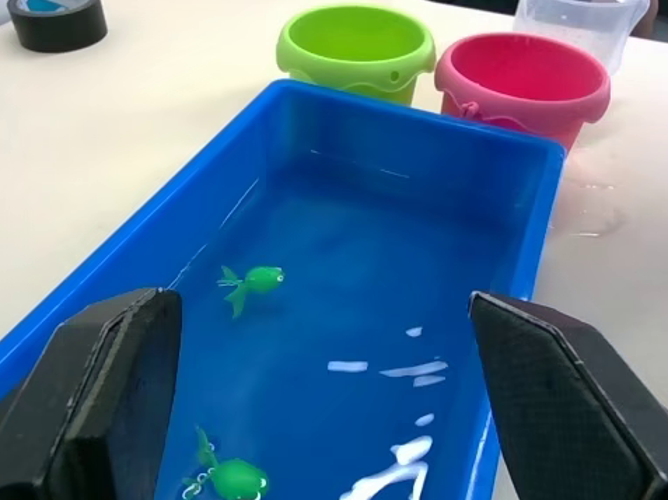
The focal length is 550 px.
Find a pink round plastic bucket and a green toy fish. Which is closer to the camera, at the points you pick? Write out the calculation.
Pink round plastic bucket: at (532, 84), depth ≈ 42.4 cm
Green toy fish: at (237, 481), depth ≈ 23.3 cm
Depths: 23.3 < 42.4
Closer to the camera: green toy fish
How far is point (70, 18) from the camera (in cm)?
57.9
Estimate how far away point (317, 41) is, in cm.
45.2
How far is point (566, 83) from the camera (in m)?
0.407
